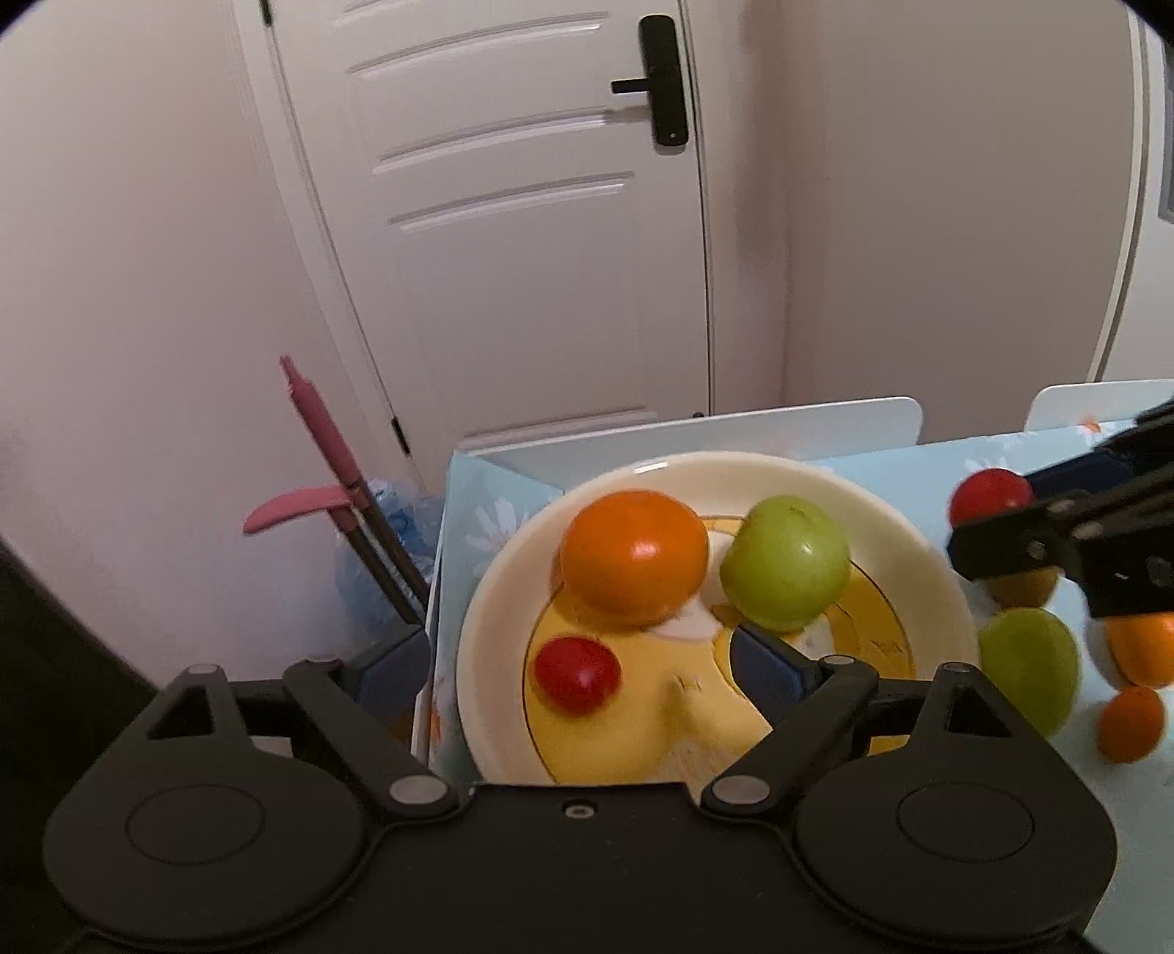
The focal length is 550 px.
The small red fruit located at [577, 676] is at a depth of 19.0 centimetres.
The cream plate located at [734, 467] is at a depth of 25.6 centimetres.
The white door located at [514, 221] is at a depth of 96.6 centimetres.
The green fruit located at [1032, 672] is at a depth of 13.8 centimetres.
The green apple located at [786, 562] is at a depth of 19.0 centimetres.
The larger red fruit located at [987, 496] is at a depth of 13.6 centimetres.
